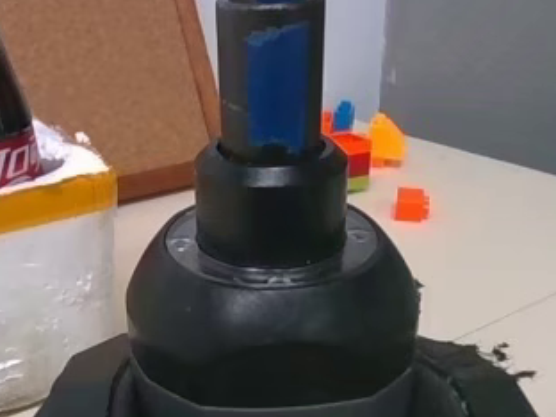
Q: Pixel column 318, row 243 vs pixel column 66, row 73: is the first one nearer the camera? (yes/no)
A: Yes
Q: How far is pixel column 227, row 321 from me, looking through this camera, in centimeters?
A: 7.2 cm
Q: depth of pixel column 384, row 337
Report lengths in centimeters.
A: 7.5 cm
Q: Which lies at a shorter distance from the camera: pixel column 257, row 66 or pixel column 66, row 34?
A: Pixel column 257, row 66
